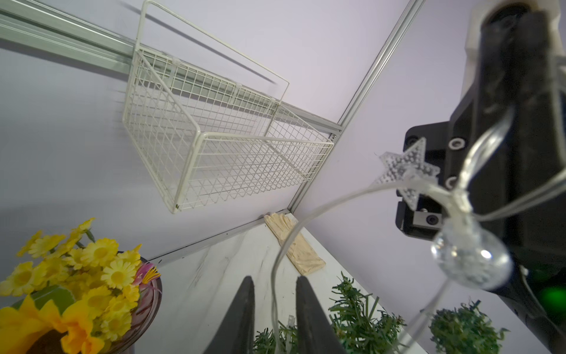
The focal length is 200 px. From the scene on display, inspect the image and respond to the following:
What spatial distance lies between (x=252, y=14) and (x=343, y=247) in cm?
79.2

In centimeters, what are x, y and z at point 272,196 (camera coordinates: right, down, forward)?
(-2.2, 8.1, 75.2)

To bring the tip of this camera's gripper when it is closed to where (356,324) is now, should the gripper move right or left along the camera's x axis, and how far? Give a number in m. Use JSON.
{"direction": "right", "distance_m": 0.062}

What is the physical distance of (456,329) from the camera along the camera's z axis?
0.132 meters

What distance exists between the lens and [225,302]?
449 mm

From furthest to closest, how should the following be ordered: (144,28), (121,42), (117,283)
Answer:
(144,28)
(121,42)
(117,283)

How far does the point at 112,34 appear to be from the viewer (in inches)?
7.88

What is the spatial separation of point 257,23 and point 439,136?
0.304 m

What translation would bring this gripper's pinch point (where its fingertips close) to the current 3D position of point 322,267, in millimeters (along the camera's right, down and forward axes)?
(155, 257, 605)

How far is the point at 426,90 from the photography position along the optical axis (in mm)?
623

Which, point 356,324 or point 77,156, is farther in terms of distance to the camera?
point 77,156

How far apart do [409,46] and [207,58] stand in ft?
2.205

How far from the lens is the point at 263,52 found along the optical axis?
1.152 ft

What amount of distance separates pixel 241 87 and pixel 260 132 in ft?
0.446

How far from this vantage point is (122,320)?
6.80 inches

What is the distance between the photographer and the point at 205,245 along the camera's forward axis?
1.799 ft

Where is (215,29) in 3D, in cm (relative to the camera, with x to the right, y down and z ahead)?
(-8.7, -18.7, 27.4)

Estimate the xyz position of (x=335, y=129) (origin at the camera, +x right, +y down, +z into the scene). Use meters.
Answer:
(0.210, -0.156, 0.737)

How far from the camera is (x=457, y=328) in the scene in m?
0.132

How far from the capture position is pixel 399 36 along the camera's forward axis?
64.2cm

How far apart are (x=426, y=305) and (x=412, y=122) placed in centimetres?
57.2

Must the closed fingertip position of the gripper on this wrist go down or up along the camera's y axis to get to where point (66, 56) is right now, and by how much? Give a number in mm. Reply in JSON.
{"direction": "up", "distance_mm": 159}

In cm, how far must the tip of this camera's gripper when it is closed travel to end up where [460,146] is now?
11.6

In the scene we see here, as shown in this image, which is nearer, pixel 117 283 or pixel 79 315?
pixel 79 315

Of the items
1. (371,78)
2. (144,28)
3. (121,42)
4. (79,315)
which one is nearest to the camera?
(79,315)

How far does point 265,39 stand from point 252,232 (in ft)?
1.701

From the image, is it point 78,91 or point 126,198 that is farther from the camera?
point 126,198
